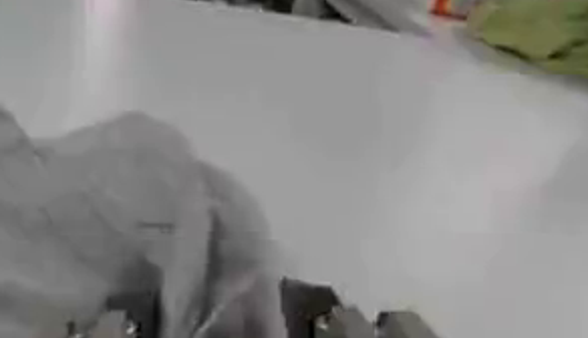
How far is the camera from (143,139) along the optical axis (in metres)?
0.319

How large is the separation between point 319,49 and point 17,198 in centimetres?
36.8

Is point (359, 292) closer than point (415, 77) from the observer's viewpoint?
Yes

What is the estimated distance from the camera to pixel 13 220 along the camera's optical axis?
0.248 metres

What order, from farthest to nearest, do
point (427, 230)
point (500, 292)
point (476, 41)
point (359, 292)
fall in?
point (476, 41) > point (427, 230) > point (500, 292) > point (359, 292)

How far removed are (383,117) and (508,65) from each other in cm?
28.0

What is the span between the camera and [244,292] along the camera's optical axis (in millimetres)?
249

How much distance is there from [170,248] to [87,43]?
24.8 centimetres

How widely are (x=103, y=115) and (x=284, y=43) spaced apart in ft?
0.808

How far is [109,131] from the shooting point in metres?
0.326

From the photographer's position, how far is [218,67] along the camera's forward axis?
478mm

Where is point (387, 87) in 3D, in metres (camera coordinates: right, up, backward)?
(0.072, 0.064, -0.540)

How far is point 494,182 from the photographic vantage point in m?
0.427

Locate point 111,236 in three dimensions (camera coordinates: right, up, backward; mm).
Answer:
(-73, -27, -258)

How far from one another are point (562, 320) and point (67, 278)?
0.707 feet

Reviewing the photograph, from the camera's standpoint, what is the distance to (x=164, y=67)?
0.449 m

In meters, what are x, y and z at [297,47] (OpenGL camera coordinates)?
(0.001, 0.104, -0.572)

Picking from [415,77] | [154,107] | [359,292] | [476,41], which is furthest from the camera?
[476,41]

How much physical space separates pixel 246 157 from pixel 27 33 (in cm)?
19.5

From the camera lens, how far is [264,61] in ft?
1.701

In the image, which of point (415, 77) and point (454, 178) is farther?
point (415, 77)

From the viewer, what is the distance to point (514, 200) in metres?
0.414

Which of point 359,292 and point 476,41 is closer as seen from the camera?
point 359,292
